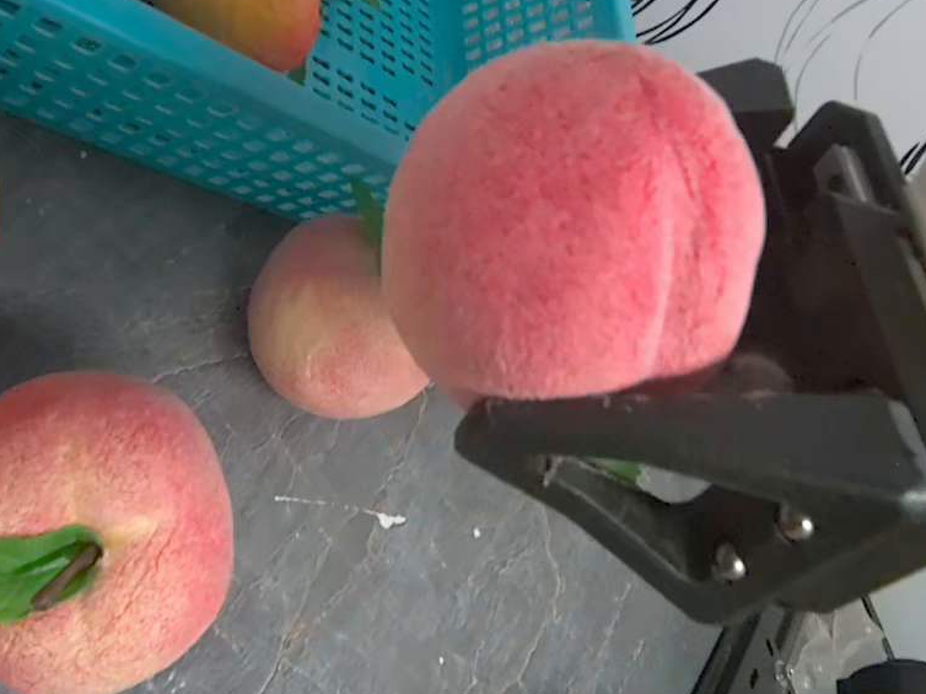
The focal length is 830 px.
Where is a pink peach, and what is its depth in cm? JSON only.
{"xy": [579, 192], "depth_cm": 13.5}
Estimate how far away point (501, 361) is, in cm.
14.4
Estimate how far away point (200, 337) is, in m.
0.31
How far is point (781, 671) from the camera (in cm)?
54.2
